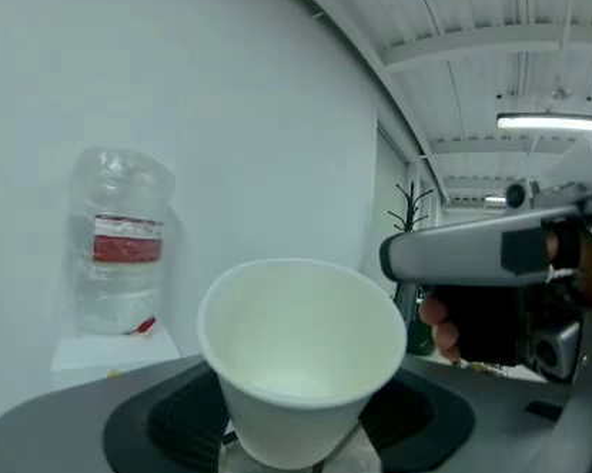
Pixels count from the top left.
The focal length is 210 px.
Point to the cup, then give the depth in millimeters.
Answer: (301, 344), 88mm
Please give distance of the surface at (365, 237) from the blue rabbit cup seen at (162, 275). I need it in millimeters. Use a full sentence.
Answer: I can't tell, because I don't see any blue rabbit cup.
